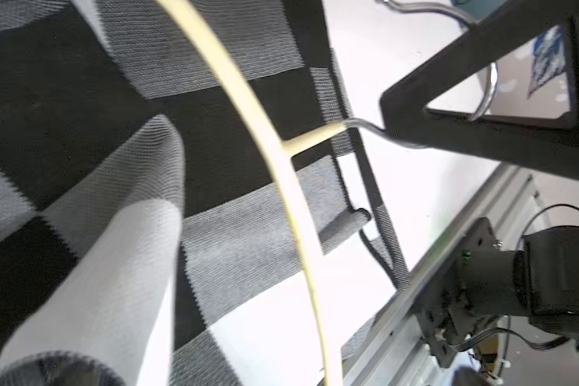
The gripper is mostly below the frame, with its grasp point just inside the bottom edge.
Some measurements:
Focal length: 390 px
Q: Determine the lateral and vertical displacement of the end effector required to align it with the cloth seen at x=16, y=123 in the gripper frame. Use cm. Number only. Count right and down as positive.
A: -12.1, -2.2
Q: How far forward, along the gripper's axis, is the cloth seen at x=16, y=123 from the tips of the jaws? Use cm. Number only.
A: 10.7
